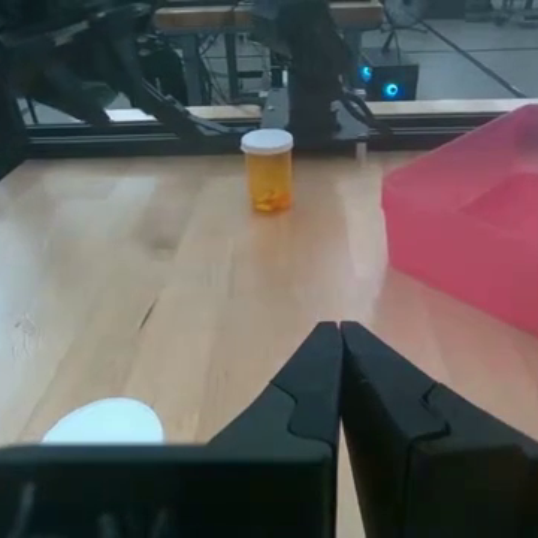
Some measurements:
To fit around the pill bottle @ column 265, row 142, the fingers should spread 39 millimeters.
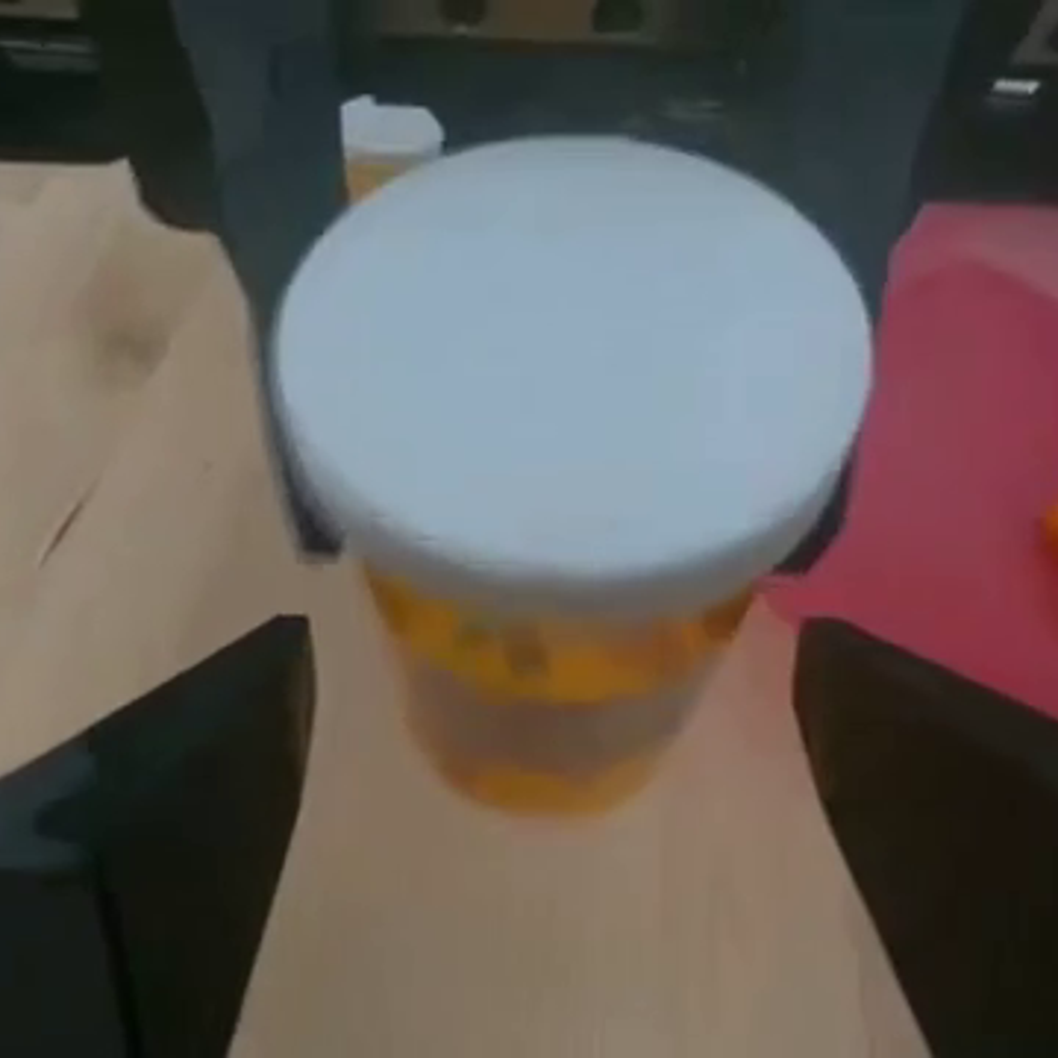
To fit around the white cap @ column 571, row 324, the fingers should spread 46 millimeters.
